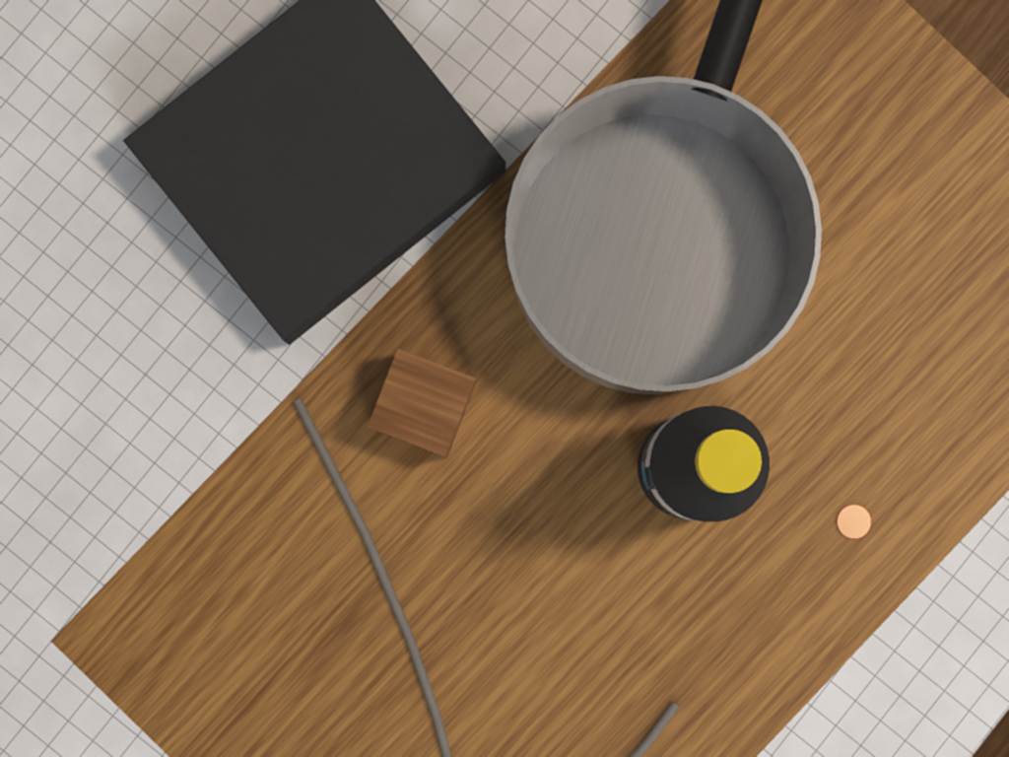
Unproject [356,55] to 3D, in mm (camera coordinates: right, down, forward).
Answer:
(-83, -181, 1276)

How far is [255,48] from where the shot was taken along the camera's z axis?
4.186ft

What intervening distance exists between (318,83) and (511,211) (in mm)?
144

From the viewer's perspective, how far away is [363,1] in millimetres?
1277

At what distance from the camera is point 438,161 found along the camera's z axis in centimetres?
127.3

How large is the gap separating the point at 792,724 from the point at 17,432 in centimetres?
47.6

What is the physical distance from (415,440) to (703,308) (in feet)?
0.611

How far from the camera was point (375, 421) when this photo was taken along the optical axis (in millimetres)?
1262

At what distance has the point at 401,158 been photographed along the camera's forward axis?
127.3 cm

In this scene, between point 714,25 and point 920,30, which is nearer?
point 714,25

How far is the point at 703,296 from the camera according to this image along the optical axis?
4.292ft

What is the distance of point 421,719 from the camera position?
129.9 centimetres

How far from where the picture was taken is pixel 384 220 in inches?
50.04

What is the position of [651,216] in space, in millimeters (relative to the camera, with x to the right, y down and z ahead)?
(85, -94, 1311)

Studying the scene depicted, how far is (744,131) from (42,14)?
41.2 cm
